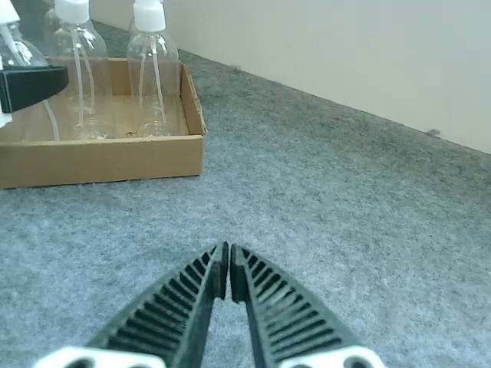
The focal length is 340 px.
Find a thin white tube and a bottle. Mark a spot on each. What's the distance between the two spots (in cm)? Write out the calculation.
Thin white tube: at (4, 28), depth ≈ 22.0 cm
Bottle: at (152, 55), depth ≈ 27.5 cm
Offset across the image ≈ 8.0 cm
Depth offset = 27.5 − 22.0 = 5.5 cm
Straight-line distance = √(offset across the image² + depth offset²) = √(8.0² + 5.5²) = 9.7 cm
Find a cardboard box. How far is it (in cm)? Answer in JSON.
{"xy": [29, 164], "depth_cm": 24.9}
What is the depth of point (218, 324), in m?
0.205
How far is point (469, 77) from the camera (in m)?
0.365
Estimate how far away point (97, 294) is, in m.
0.208
